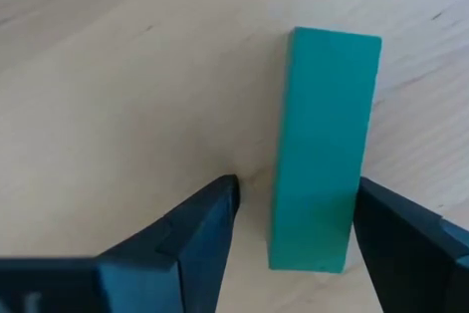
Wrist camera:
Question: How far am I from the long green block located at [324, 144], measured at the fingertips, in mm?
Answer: Close to 26mm.

